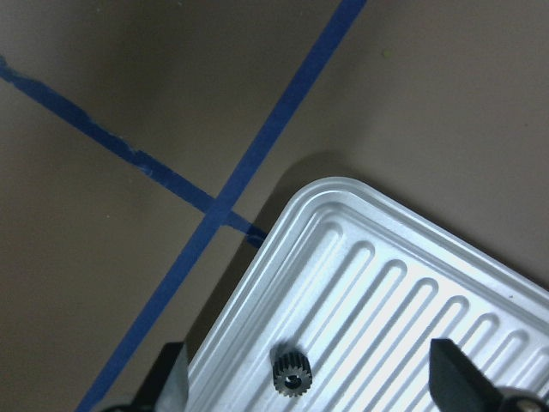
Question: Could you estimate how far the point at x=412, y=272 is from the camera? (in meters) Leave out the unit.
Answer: 0.217

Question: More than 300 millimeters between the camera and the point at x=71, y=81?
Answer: No.

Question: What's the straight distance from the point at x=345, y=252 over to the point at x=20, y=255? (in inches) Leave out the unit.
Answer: 7.2

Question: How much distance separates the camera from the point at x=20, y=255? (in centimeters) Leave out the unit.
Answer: 22.4

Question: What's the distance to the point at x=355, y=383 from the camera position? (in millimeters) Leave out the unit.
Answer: 234

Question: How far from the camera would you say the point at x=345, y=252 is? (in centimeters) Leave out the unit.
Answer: 21.6

